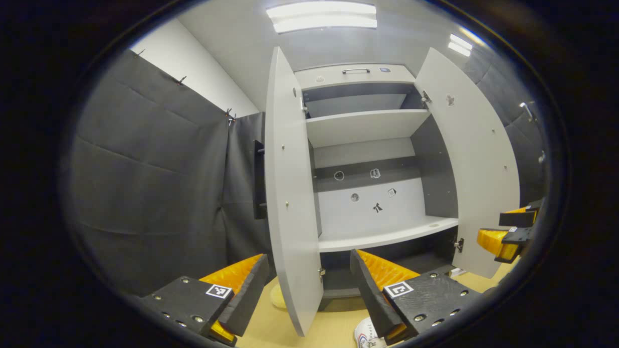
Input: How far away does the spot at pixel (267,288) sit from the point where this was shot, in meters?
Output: 0.612 m
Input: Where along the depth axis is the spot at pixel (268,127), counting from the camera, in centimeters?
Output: 24.0 cm
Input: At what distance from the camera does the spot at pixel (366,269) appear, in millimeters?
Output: 103 mm
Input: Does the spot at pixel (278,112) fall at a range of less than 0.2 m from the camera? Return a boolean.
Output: false
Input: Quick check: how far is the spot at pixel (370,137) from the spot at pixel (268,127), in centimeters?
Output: 58.6 cm
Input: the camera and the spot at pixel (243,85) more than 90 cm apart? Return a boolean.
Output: true
